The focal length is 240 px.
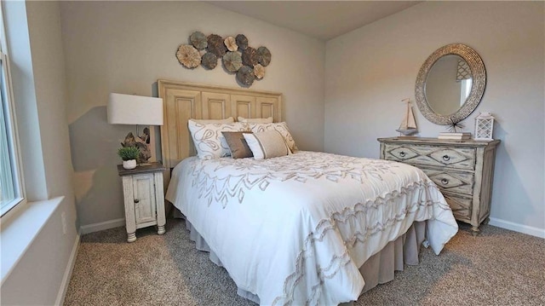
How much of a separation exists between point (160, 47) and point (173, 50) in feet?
0.44

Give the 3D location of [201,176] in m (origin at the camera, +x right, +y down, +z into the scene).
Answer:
(-0.60, 0.20, 2.03)

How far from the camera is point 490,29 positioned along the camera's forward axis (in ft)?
8.07

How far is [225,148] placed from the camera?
8.20 ft

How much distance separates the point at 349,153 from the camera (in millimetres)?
3891

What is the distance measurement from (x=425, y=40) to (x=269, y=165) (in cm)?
259

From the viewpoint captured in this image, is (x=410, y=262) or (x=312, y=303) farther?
(x=410, y=262)

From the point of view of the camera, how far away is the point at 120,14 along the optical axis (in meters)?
2.38

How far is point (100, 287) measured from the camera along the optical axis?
156 cm

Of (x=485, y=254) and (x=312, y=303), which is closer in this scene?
(x=312, y=303)

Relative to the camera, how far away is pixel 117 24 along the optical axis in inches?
93.4

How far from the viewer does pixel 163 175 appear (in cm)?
247

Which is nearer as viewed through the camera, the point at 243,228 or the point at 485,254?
the point at 243,228

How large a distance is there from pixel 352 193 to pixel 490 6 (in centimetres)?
270

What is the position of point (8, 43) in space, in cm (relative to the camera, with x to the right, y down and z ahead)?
(-141, -59, 128)

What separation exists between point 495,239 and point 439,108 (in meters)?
1.47

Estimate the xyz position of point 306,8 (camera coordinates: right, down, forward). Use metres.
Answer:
(0.42, -1.81, 2.99)

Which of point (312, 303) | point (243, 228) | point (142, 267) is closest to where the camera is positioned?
point (312, 303)

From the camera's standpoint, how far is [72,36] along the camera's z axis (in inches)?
85.4

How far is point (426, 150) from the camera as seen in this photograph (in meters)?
2.56

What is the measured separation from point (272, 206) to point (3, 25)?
171 cm

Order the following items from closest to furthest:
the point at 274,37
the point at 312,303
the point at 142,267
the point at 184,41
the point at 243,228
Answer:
1. the point at 312,303
2. the point at 243,228
3. the point at 142,267
4. the point at 184,41
5. the point at 274,37

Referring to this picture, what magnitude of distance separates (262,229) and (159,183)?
146 cm
